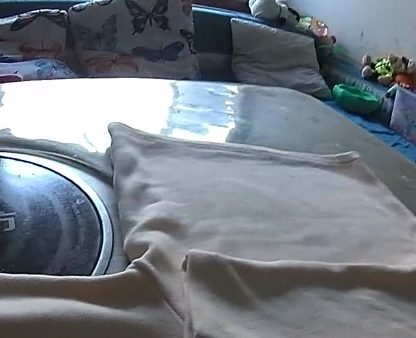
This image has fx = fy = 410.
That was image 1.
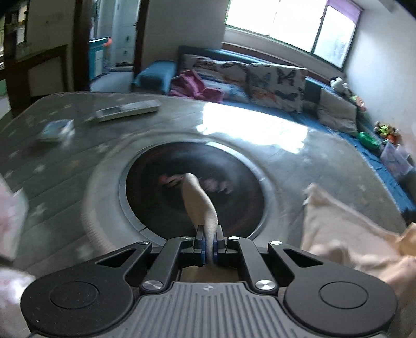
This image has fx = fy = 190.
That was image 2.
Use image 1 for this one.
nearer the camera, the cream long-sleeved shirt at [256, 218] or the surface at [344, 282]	The surface at [344, 282]
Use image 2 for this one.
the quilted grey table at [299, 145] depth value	466 millimeters
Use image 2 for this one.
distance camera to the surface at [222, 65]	1499 millimeters
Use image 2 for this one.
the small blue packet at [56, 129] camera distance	305 millimeters
